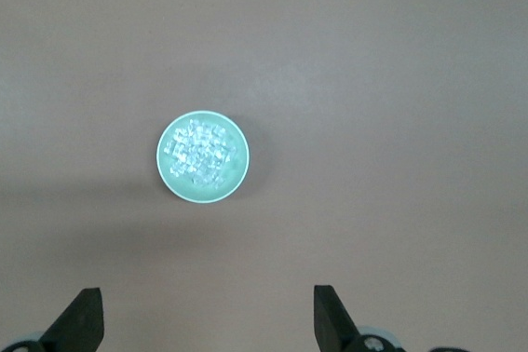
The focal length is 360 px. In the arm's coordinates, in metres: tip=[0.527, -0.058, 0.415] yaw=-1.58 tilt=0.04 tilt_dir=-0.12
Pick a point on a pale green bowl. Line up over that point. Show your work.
Pale green bowl: pixel (181, 185)
Going straight down, the gripper lands at: (221, 179)
Gap right in the image ~ -0.063 m
Gap up in the image ~ -0.008 m
Image right, in the arm's axes = (cos(yaw), sin(yaw)) = (cos(-1.58), sin(-1.58)) = (-0.009, -1.000)
Image up, in the arm's axes = (-sin(yaw), cos(yaw)) = (1.000, -0.009)
Move = gap right * image right + gap up * image up = -0.063 * (-0.009, -1.000) + (-0.008) * (1.000, -0.009) = (-0.007, 0.063) m
Goal = tip + move = (0.527, -0.058) + (-0.007, 0.063) = (0.520, 0.005) m
Length of the move = sqrt((-0.007)**2 + 0.063**2) = 0.063 m
Lined up before the move (within 0.02 m)? 0.063 >= 0.02, so no
